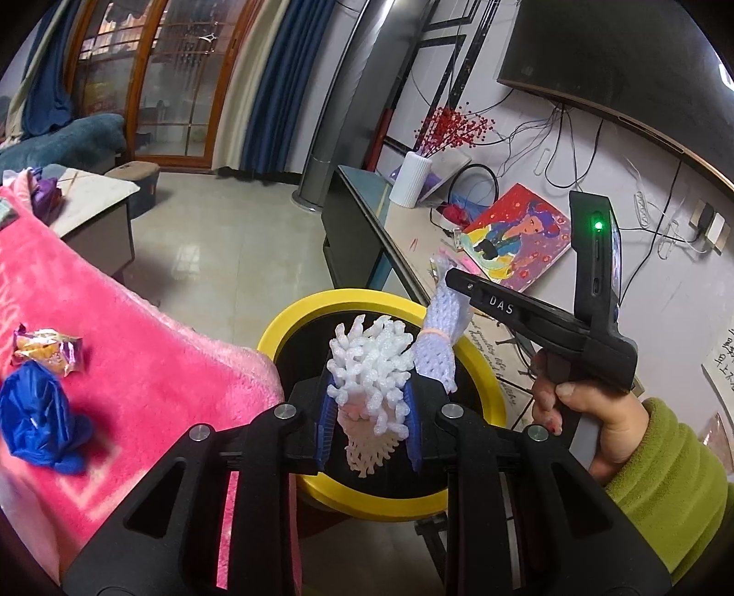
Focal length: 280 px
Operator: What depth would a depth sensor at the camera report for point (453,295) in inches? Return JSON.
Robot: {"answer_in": 10.0}
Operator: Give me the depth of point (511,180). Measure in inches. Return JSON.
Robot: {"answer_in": 31.9}
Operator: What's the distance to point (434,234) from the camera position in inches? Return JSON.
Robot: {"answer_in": 33.9}
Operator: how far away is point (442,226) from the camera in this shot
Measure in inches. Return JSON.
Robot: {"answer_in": 36.4}
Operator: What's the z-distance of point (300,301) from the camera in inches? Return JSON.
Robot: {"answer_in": 12.2}
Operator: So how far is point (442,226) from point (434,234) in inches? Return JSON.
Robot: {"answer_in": 3.5}
